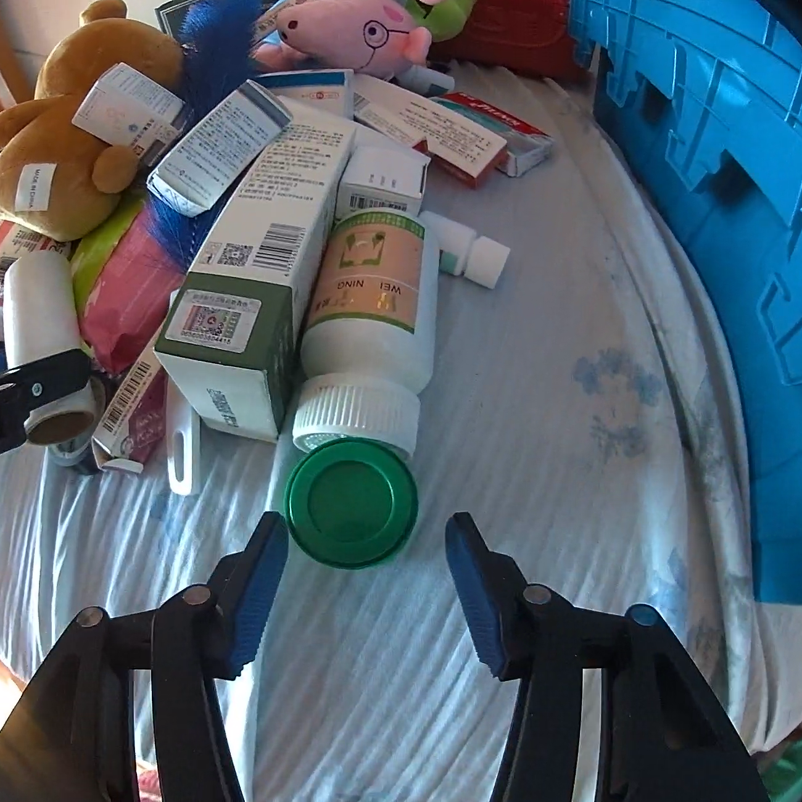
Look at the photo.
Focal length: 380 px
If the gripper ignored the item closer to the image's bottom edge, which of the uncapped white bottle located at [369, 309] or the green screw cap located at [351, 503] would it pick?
The uncapped white bottle
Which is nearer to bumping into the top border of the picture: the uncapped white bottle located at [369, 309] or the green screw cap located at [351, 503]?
The uncapped white bottle
